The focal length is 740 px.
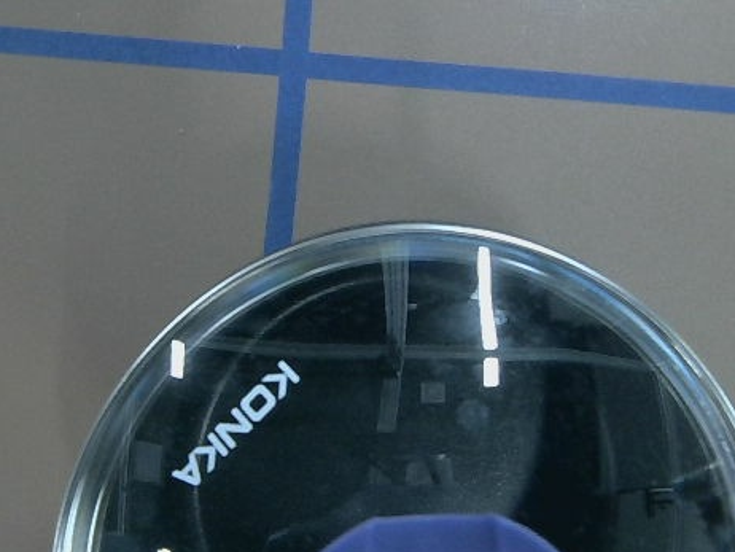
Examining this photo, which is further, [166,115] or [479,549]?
[166,115]

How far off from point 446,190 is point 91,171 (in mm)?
131

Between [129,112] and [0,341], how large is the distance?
0.096 metres

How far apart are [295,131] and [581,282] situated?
120 mm

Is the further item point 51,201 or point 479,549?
point 51,201

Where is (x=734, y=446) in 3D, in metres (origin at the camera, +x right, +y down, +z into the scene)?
(0.106, 0.049, 0.213)

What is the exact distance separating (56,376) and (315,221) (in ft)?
0.360

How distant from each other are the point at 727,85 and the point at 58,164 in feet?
0.825

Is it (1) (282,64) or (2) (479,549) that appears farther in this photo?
(1) (282,64)

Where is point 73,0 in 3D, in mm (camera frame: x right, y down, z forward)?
(-109, -102, 274)

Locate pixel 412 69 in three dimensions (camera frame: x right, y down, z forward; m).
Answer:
(0.017, -0.077, 0.274)

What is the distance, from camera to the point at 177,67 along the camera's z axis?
0.897 ft

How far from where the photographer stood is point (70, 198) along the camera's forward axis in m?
0.273

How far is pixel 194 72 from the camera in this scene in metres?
0.274

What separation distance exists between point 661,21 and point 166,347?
21.4 centimetres

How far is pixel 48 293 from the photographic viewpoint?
272 mm

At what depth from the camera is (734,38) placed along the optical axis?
274 mm

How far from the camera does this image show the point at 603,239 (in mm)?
273

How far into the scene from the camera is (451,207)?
27.3 centimetres

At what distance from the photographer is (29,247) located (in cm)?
27.2

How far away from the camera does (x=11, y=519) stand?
270mm
